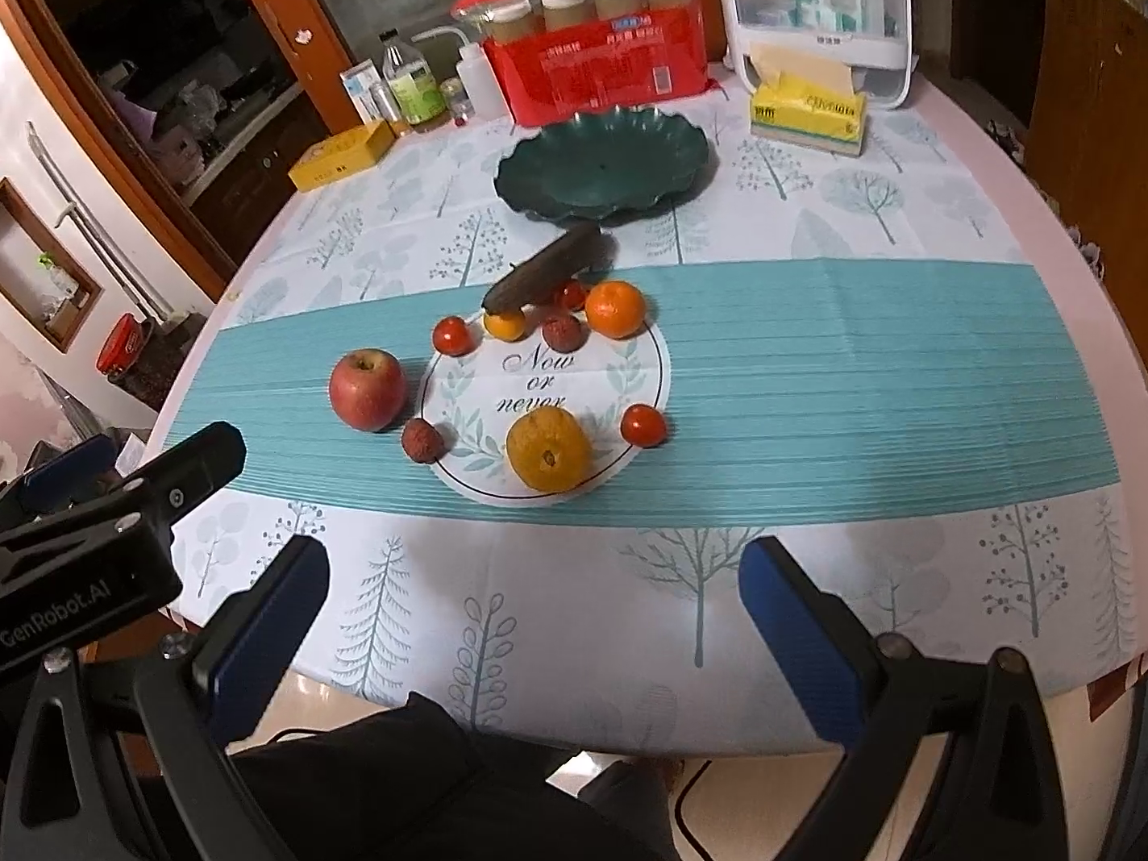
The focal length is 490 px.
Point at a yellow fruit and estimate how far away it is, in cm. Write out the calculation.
Position in the image: (547, 447)
Edges: (526, 413), (570, 488)
Apparent size = √((570 − 526)² + (488 − 413)²) = 87 px
Actual size ≈ 5.3 cm
Distance = focal length × actual size / apparent size = 490 × 5.3 / 87 = 29.9 cm
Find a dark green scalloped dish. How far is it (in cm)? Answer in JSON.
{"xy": [588, 166], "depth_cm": 52.1}
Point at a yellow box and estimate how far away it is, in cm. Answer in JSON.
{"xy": [351, 151], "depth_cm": 71.0}
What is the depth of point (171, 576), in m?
0.077
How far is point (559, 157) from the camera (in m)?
0.550
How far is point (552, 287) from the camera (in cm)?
38.2
